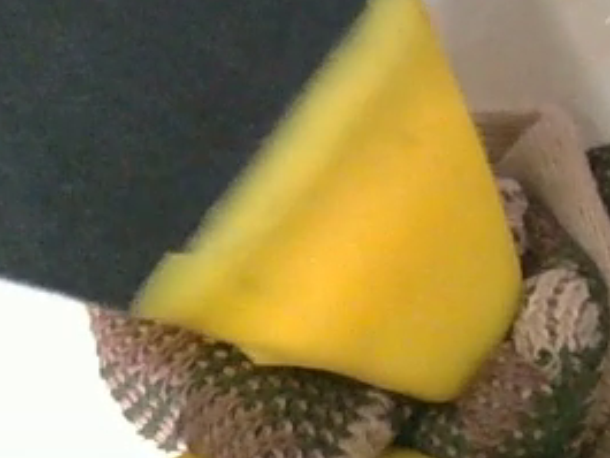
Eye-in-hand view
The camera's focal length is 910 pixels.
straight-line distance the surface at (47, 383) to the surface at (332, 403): 10.4cm
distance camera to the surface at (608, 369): 9.0cm
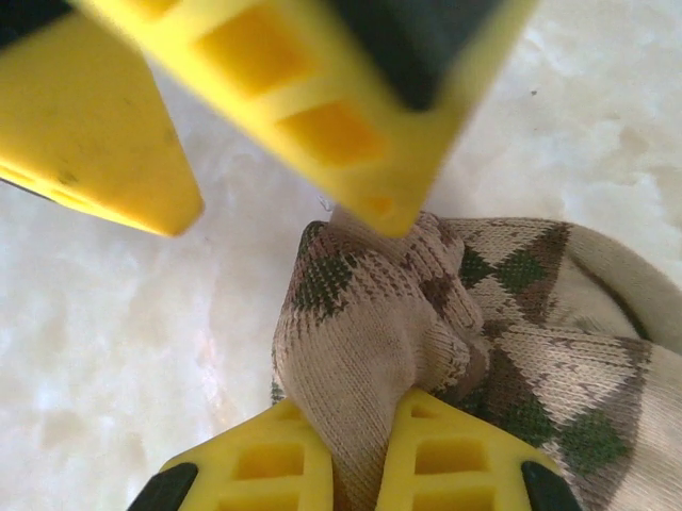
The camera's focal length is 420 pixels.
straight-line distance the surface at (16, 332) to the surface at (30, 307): 1.0cm
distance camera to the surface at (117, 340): 14.4cm
